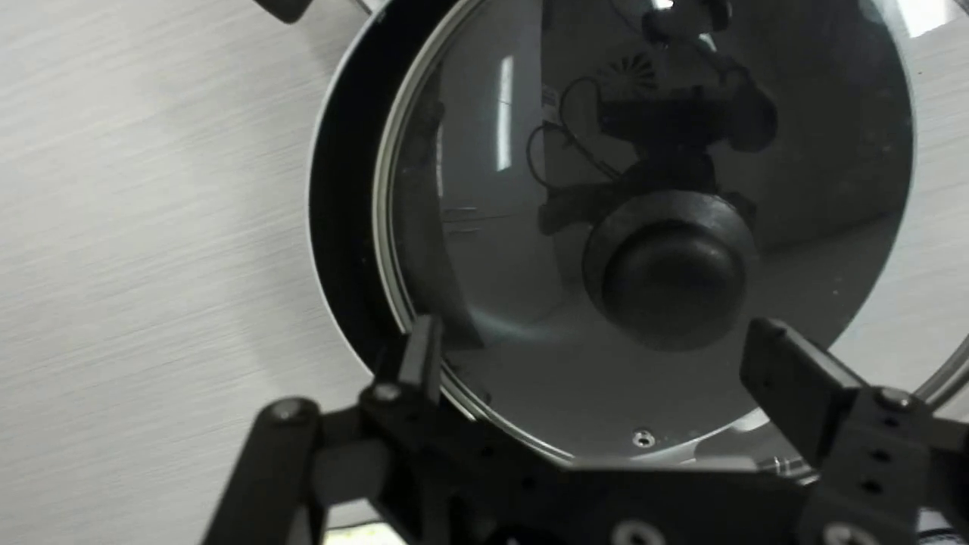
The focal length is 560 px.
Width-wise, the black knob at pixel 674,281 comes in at 0.044 metres.
